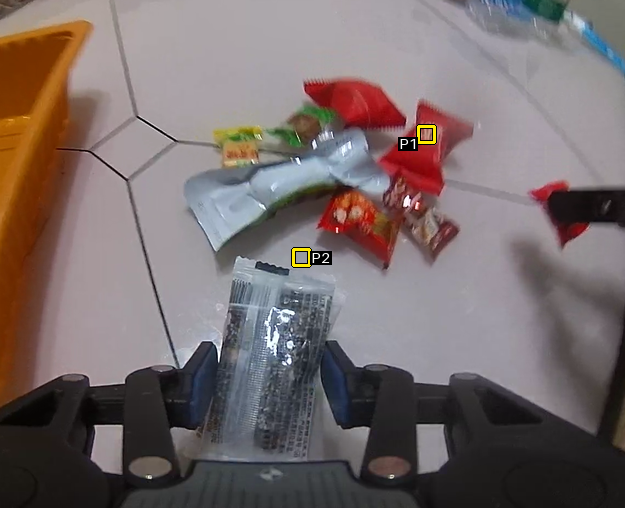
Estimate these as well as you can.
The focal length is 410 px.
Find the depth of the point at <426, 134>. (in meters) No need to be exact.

0.25 m

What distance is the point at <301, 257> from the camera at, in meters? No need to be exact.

0.23 m

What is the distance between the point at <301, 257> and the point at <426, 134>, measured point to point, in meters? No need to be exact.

0.12 m

